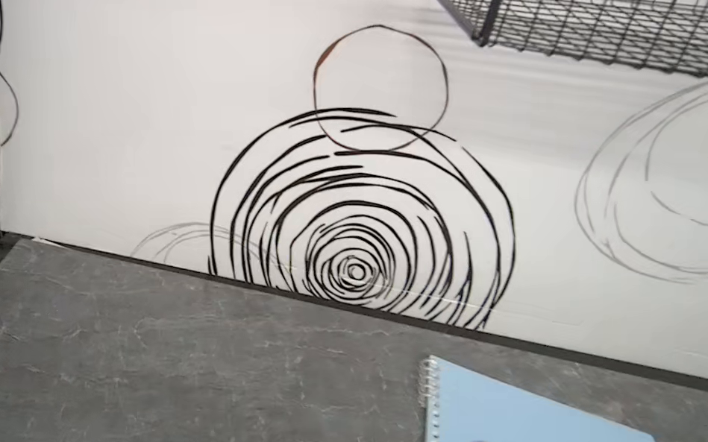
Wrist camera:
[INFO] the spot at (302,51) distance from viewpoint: 17.9 in
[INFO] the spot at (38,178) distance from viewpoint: 19.7 in
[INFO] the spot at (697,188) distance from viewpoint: 21.1 in
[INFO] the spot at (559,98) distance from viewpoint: 19.2 in
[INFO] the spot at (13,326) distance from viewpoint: 16.0 in
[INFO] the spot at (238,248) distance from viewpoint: 21.9 in
